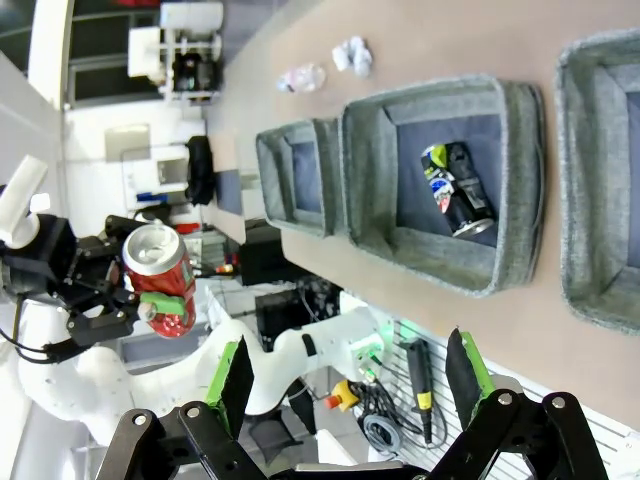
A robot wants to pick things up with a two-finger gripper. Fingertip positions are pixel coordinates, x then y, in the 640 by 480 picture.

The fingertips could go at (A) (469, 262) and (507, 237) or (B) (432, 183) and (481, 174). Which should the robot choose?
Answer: B

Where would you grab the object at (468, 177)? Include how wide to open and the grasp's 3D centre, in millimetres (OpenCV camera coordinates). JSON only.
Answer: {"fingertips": [[455, 240], [494, 192]], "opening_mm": 86, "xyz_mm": [181, -37, 400]}

